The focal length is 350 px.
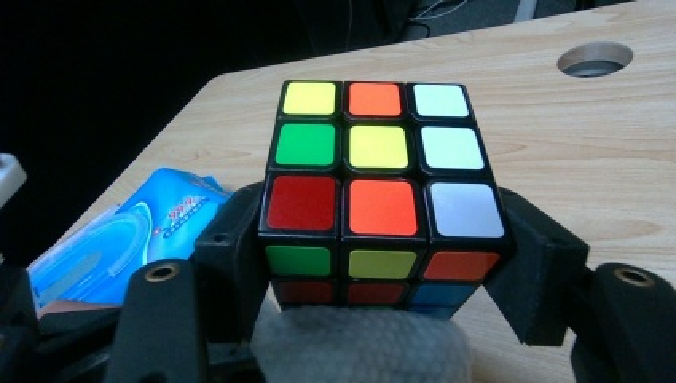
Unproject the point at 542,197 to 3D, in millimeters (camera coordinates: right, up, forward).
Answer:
(130, -4, 218)

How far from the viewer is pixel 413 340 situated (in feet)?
0.309

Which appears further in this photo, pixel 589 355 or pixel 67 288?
pixel 67 288

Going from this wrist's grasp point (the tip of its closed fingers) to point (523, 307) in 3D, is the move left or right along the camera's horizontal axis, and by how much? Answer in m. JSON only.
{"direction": "right", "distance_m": 0.030}

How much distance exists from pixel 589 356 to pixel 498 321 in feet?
0.435

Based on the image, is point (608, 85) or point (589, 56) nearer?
point (608, 85)

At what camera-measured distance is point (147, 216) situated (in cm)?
26.6

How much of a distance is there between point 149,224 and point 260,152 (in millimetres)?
157

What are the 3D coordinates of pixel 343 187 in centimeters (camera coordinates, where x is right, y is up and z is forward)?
(0.1, 0.1, 7.8)

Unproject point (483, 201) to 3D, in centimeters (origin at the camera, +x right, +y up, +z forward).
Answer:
(3.3, -0.2, 7.8)

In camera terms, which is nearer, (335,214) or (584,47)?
(335,214)

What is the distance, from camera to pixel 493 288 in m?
0.084

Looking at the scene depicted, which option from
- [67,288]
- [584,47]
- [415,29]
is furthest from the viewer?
[415,29]

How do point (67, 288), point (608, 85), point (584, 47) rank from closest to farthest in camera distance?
1. point (67, 288)
2. point (608, 85)
3. point (584, 47)

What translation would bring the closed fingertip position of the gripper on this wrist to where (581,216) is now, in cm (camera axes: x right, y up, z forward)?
(13.4, -0.8, 8.9)

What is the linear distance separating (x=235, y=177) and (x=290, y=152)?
30.6 centimetres

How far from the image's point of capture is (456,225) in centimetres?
7.4

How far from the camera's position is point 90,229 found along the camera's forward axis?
277 millimetres

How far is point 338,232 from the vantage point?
0.073 metres

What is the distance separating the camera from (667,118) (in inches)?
8.71

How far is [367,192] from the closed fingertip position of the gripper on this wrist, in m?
0.036

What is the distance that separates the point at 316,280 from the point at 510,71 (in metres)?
0.309

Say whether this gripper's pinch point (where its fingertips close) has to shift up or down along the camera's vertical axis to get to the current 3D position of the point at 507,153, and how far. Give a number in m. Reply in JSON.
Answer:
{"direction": "up", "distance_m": 0.034}

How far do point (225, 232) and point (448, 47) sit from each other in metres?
0.385

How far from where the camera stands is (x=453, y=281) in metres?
0.085

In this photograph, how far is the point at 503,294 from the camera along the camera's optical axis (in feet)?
0.261

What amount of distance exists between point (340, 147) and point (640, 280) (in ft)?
0.211
